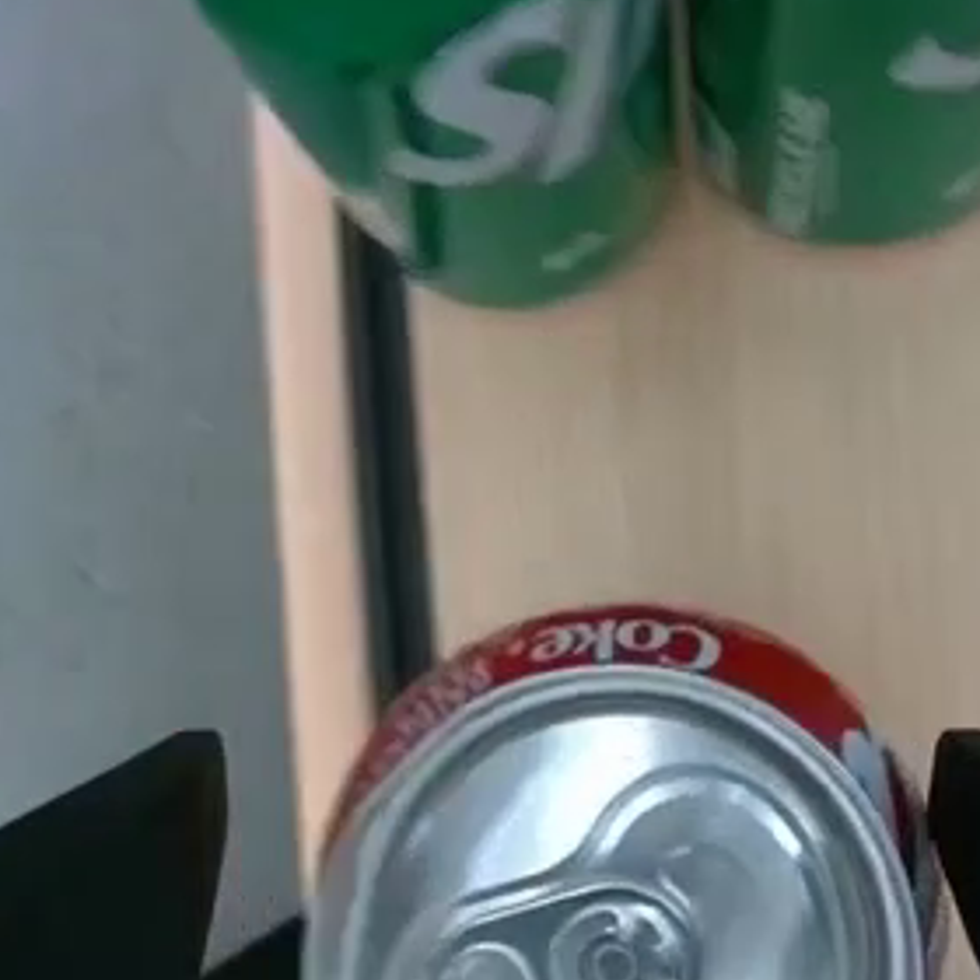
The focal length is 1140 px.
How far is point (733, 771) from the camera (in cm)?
9.1
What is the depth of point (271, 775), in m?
1.15
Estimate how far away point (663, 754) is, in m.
0.09
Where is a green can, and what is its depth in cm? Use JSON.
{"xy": [880, 50], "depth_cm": 13.7}
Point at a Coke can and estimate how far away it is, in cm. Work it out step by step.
Pixel: (624, 946)
Edge pixels: (313, 904), (943, 904)
Size in pixels = 943 − 313 = 630 px
Actual size ≈ 5.1 cm
Depth = focal length × actual size ÷ size in pixels = 1140 × 5.1 ÷ 630 = 9.2 cm
